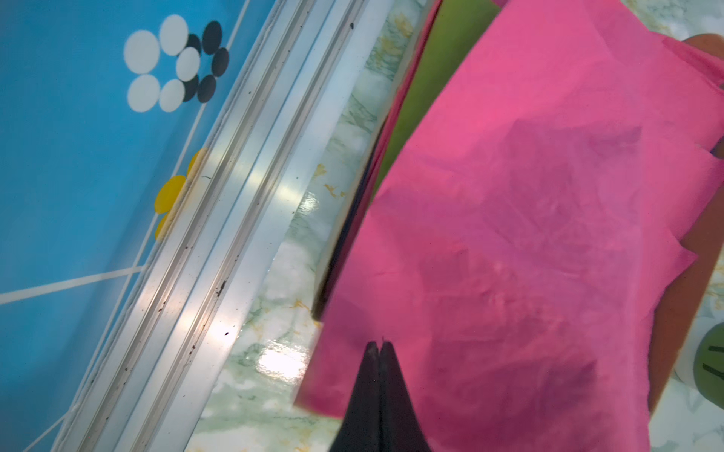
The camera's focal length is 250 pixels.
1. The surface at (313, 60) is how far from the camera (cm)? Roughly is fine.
Around 17 centimetres.
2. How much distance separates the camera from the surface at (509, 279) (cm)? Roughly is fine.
Around 10 centimetres.
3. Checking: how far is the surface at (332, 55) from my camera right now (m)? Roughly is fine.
Around 0.17 metres.
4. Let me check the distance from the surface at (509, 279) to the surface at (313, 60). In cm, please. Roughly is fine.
Around 17 centimetres.
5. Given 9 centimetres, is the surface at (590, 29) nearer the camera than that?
No.
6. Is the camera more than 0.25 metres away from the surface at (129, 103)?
No.
